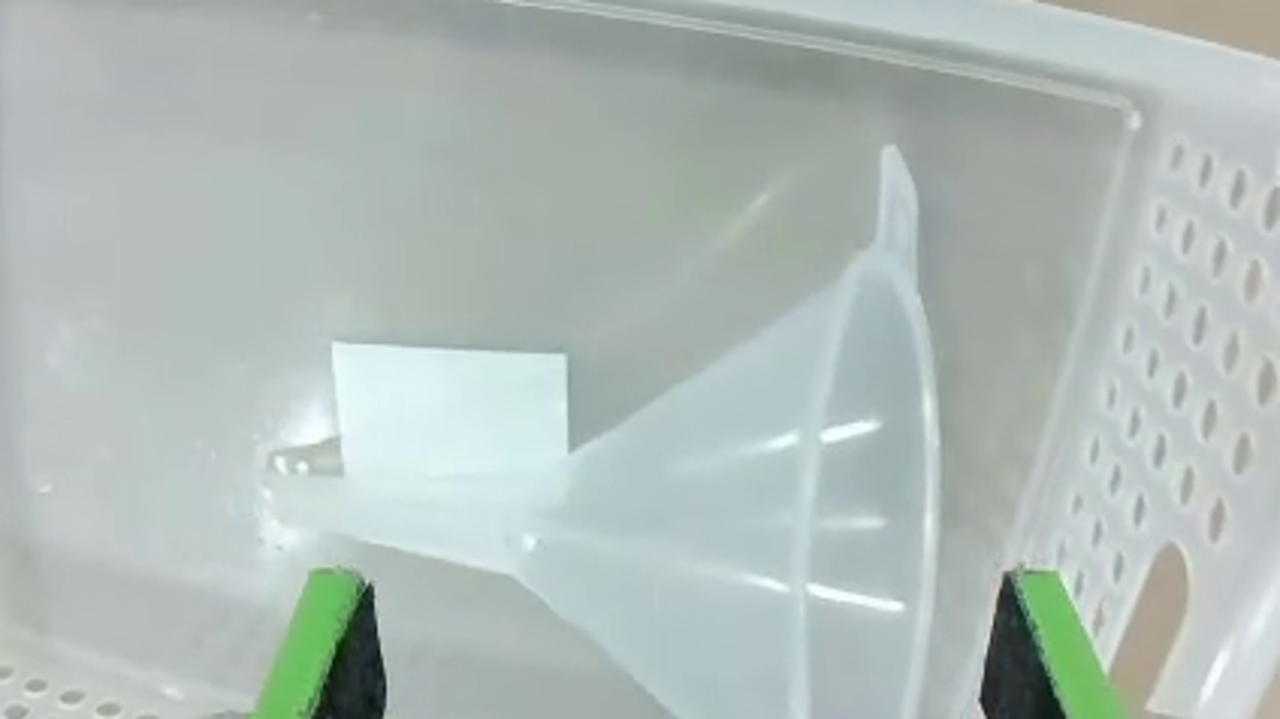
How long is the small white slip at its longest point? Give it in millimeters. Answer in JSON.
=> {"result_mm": 51}
